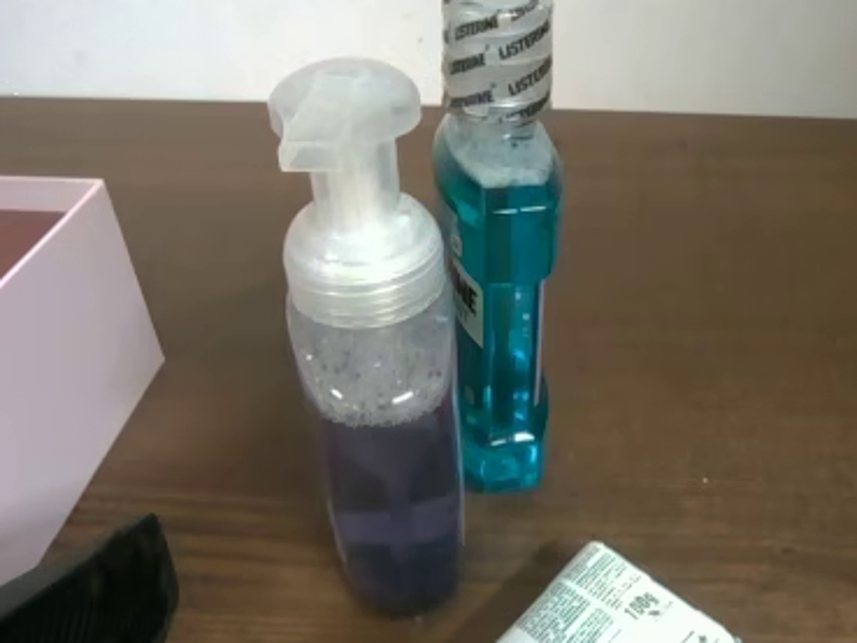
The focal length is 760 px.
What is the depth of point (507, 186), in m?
0.21
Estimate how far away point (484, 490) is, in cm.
28.0
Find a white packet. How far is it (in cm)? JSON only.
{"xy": [609, 641], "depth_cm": 20.7}
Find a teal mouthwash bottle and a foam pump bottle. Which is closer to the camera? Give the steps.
Teal mouthwash bottle: at (495, 147), depth ≈ 21.4 cm
Foam pump bottle: at (365, 270), depth ≈ 18.1 cm
Comparison: 18.1 < 21.4
Closer: foam pump bottle
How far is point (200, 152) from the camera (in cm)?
52.2
